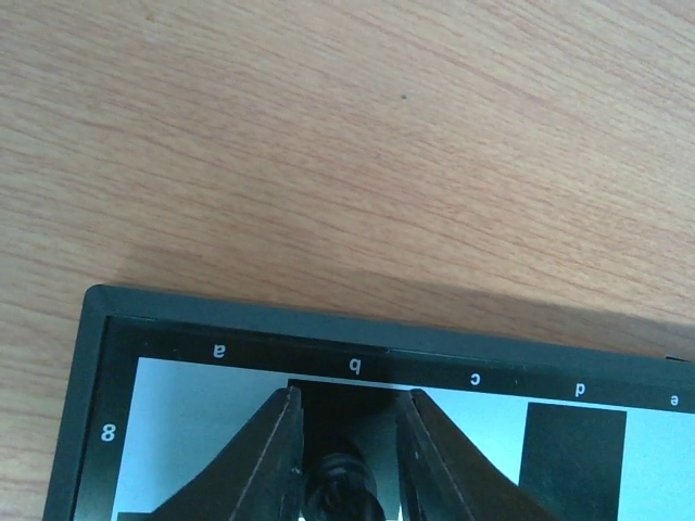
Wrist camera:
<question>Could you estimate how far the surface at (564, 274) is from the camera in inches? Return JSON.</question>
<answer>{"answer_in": 5.3}</answer>
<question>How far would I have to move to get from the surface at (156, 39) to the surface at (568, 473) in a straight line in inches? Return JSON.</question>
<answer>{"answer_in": 6.2}</answer>
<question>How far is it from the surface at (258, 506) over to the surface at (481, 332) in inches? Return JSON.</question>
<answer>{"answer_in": 3.3}</answer>
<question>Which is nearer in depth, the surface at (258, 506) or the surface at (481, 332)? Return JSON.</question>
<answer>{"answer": "surface at (258, 506)"}</answer>
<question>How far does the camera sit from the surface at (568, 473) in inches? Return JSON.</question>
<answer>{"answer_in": 4.4}</answer>
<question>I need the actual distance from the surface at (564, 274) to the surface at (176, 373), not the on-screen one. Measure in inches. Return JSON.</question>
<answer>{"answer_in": 4.6}</answer>
